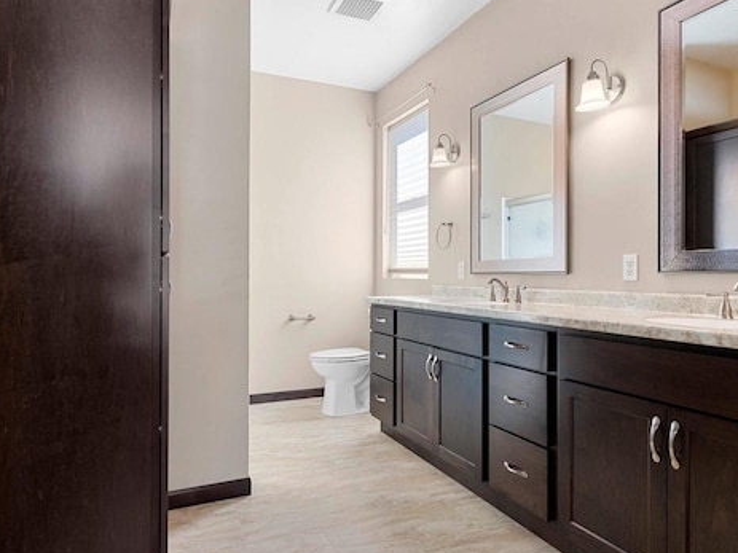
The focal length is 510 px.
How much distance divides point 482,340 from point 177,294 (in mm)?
1365

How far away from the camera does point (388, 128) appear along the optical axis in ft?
14.4

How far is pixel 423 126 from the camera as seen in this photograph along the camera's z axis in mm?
4009

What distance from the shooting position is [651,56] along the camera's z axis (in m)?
2.09

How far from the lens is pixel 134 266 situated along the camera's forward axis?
1.18 meters

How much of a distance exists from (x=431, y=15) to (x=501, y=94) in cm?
74

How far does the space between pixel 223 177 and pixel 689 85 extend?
197 cm

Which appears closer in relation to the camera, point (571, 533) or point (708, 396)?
point (708, 396)

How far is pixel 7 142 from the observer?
102 cm

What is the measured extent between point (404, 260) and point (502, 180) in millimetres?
1411

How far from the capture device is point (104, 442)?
1141 mm

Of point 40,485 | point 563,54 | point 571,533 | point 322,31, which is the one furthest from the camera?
point 322,31

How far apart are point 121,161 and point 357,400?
2.95m

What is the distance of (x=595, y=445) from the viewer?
166 cm

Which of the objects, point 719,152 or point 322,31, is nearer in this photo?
point 719,152

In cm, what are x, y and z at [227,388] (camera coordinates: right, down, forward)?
(-66, 52, 236)

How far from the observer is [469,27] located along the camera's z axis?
3213mm

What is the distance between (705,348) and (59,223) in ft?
5.21

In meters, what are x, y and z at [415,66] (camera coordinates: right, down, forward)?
(0.35, -1.62, 3.90)

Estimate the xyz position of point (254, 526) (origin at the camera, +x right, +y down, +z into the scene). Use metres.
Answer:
(-0.47, 1.02, 2.07)

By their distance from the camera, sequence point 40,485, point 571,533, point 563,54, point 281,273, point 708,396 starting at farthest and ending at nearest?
point 281,273
point 563,54
point 571,533
point 708,396
point 40,485

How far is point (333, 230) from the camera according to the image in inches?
174

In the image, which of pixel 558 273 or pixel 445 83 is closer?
pixel 558 273
